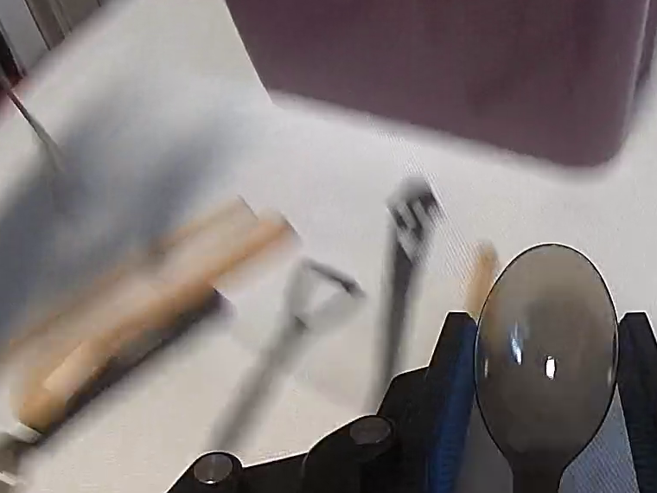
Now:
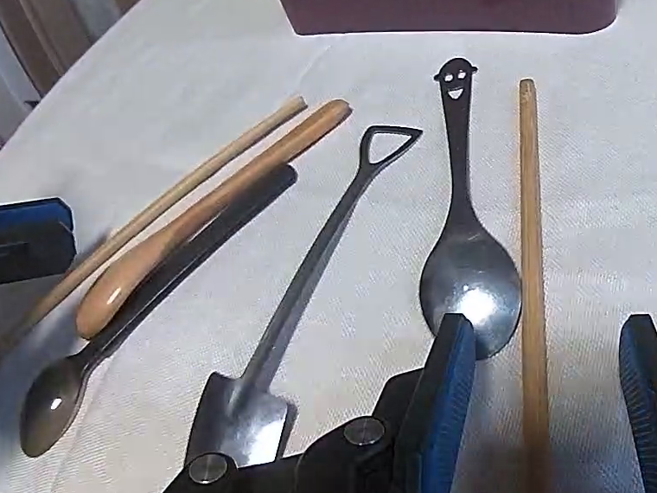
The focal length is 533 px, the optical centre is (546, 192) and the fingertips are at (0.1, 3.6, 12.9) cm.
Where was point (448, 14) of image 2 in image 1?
[430, 106]
